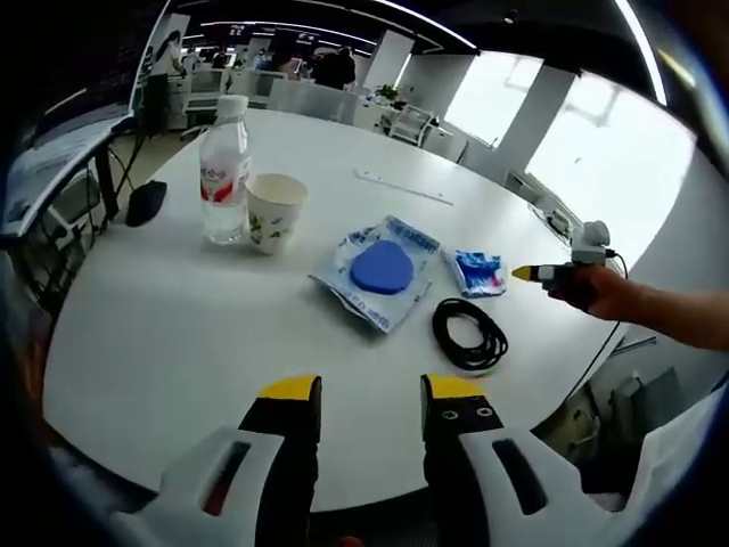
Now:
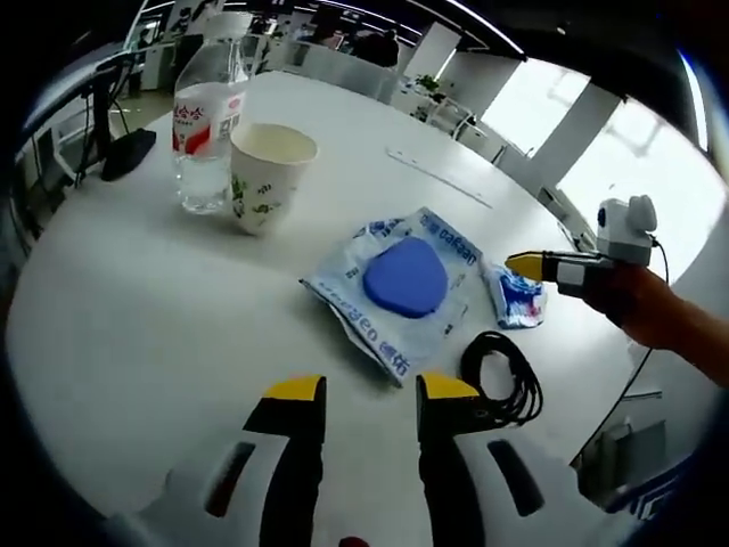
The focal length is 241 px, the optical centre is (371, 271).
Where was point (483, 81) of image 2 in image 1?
[441, 81]
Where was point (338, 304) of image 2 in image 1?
[336, 288]
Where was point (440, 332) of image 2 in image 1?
[411, 301]
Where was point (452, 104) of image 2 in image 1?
[414, 109]
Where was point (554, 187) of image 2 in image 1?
[522, 172]
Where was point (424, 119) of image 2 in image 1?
[388, 128]
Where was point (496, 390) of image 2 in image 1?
[466, 341]
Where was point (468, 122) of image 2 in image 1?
[431, 124]
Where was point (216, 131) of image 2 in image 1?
[236, 185]
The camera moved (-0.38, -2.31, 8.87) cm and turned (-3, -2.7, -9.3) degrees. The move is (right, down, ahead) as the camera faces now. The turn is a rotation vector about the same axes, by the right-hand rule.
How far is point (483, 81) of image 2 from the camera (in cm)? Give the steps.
Same point in image 1: (441, 81)
Lens distortion: too large to triangulate
Depth ≈ 334.0 cm
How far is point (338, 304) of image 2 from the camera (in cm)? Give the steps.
Same point in image 1: (336, 288)
Lens distortion: small
Corrected for the turn = (336, 288) rotated by (3, 2.7, 9.3) degrees = (346, 270)
Disparity in y = 270 − 304 = -34 px
Pixels from centre = 270 − 271 = -1 px
Depth = (focal length × move down − pixels from centre × move ahead) ÷ disparity = (241 × (-2.31) − (-1) × 8.87) ÷ (-34) = (-556.71 − (-8.87)) ÷ (-34) = -547.84 ÷ (-34) = 16.1 cm
